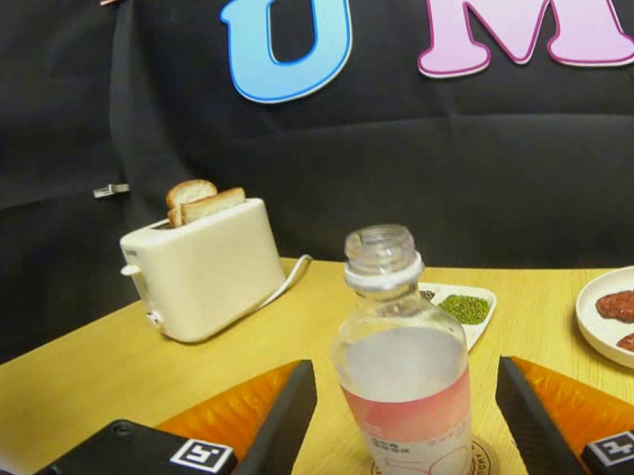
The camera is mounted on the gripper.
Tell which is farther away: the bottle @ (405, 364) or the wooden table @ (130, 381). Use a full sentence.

Out of the bottle @ (405, 364) and the wooden table @ (130, 381), the one further from the camera is the wooden table.

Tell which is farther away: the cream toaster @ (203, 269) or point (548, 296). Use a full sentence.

Out of the cream toaster @ (203, 269) and point (548, 296), the one further from the camera is the cream toaster @ (203, 269).

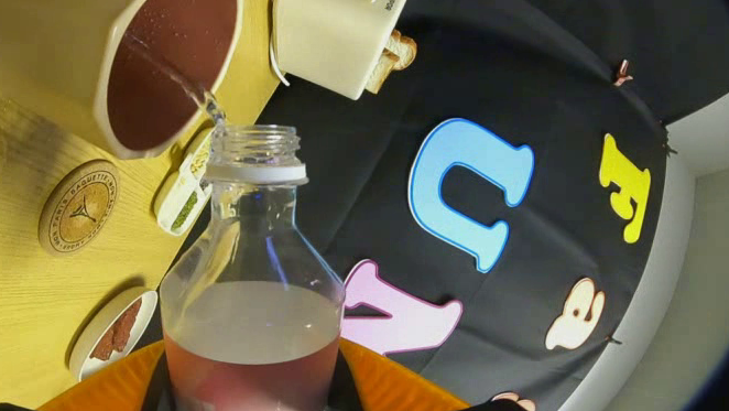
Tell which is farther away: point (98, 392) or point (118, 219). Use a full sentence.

Out of point (98, 392) and point (118, 219), the one further from the camera is point (118, 219).

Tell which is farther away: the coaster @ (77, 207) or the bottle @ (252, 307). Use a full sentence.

Out of the coaster @ (77, 207) and the bottle @ (252, 307), the one further from the camera is the coaster.

